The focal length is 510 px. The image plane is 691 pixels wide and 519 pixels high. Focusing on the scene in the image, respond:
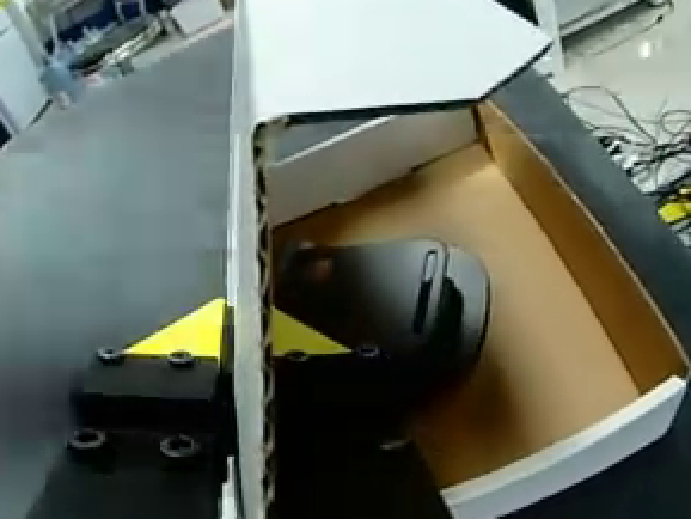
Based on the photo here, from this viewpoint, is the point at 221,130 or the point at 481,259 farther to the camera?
the point at 221,130

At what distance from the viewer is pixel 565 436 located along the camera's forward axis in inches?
6.14

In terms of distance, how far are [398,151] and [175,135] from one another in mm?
256

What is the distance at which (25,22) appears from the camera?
140.77 inches

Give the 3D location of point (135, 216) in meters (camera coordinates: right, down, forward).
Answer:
(-0.158, -0.029, 0.358)

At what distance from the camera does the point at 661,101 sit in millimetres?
1268

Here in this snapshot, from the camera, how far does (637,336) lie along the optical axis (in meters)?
0.15

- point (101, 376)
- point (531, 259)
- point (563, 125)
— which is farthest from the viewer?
point (563, 125)

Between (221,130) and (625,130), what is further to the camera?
(625,130)

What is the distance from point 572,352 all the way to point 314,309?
0.10 metres

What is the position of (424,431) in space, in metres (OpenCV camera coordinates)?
(0.031, 0.064, 0.178)

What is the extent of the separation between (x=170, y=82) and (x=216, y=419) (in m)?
0.56

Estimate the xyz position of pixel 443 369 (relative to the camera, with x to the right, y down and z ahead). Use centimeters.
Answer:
(3.8, 4.3, 18.8)

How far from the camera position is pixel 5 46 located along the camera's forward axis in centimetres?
336.2

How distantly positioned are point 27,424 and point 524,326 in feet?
0.84

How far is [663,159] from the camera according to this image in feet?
3.70

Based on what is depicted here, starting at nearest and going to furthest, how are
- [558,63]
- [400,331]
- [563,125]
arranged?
[400,331]
[563,125]
[558,63]

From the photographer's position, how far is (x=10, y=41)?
11.227 ft

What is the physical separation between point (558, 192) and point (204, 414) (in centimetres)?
16.9

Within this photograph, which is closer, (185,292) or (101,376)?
(101,376)

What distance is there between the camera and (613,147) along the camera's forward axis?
4.033 feet

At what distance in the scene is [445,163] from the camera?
10.70 inches

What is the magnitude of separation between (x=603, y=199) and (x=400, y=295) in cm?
10.8
